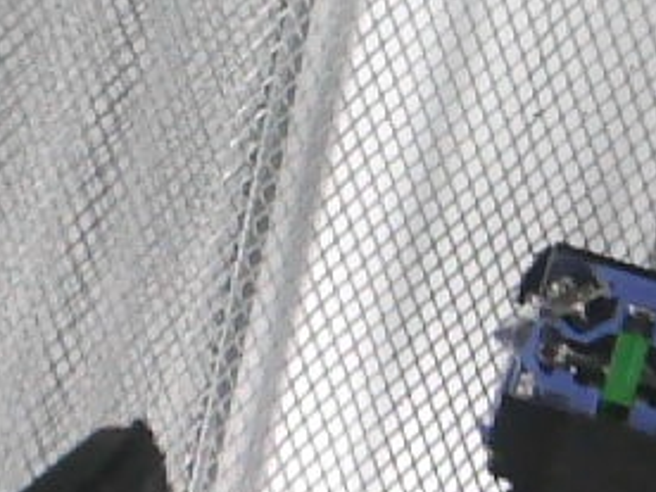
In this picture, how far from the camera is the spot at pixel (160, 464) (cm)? Approximately 10.9 cm
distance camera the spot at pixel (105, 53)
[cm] Approximately 30.1 cm
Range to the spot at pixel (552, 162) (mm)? Approximately 289 mm
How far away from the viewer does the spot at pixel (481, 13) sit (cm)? Approximately 29.0 cm
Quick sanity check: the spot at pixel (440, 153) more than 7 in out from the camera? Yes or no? Yes
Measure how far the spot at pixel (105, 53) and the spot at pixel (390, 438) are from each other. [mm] Approximately 122 mm
